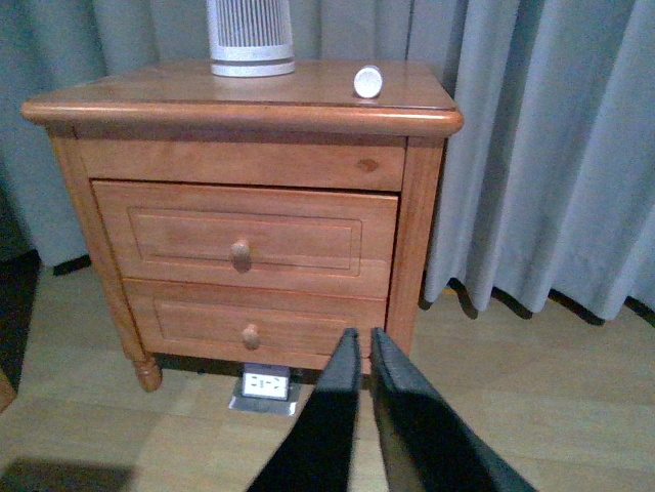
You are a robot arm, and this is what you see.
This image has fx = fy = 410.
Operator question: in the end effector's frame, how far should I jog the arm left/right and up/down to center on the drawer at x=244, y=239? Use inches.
Left: 4.7 inches, down: 7.2 inches

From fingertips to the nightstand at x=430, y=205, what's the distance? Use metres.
0.395 metres

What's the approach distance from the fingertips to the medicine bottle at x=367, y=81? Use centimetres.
39.8 centimetres

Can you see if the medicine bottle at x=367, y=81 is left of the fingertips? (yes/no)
No

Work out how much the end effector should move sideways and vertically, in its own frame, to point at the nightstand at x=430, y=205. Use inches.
Right: 4.3 inches, down: 4.8 inches

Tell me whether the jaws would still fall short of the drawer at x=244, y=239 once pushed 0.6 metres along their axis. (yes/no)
No

